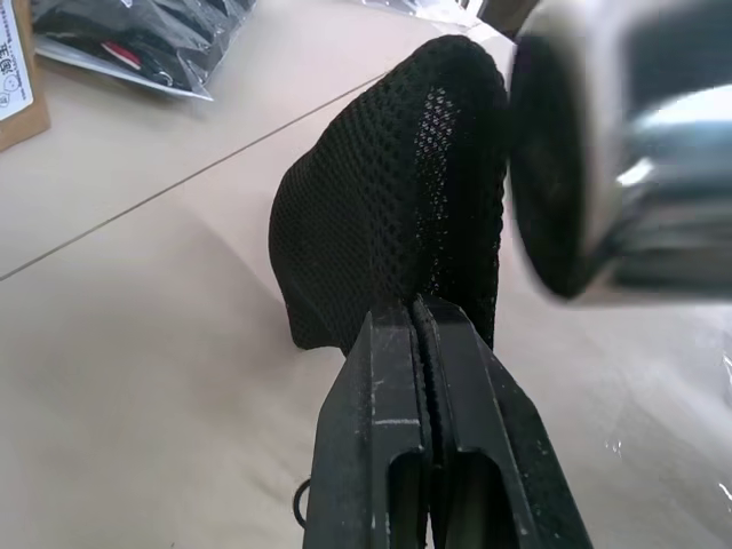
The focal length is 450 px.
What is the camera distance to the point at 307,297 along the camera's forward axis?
0.17 metres

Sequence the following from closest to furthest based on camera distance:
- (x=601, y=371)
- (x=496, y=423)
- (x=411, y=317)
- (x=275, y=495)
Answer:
(x=496, y=423) → (x=411, y=317) → (x=275, y=495) → (x=601, y=371)

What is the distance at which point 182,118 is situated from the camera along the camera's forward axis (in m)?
0.28

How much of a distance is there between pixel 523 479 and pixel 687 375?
1.043ft

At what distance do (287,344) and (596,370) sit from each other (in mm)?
190

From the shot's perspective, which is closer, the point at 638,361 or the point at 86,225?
the point at 86,225

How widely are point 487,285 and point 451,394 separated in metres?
0.05

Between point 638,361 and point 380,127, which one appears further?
point 638,361

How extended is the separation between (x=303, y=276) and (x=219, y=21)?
0.22m

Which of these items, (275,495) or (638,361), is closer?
(275,495)

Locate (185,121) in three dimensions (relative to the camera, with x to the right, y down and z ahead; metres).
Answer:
(-0.112, -0.096, 0.278)

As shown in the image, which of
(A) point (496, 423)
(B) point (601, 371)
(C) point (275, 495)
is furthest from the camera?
(B) point (601, 371)

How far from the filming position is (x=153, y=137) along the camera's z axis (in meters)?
0.26

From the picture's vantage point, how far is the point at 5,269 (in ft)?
0.62

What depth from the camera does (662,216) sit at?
85 millimetres

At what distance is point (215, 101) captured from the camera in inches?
11.64

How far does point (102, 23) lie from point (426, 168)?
0.24 meters

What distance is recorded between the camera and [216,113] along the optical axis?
290 mm

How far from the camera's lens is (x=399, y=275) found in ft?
0.33

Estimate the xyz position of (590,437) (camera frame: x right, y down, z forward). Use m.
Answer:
(0.122, 0.087, 0.243)

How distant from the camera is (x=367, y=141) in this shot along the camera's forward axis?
0.11 meters

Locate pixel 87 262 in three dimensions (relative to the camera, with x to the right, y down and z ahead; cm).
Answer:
(-12.7, -0.7, 20.4)

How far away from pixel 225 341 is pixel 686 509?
0.837ft
